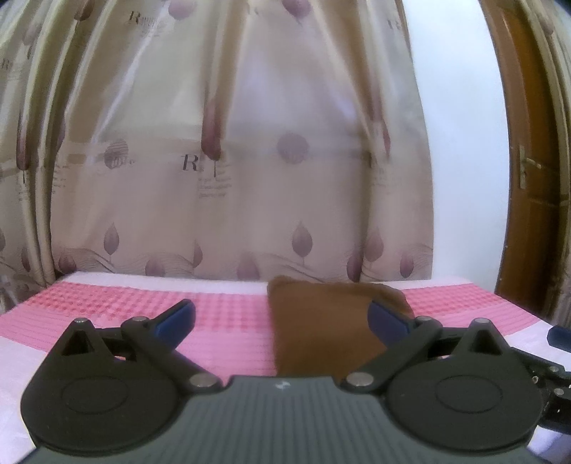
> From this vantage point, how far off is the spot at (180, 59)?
About 21.9 in.
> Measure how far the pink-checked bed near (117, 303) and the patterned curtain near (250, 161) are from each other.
About 17.2 in.
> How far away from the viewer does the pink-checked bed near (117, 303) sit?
About 18.4 in.
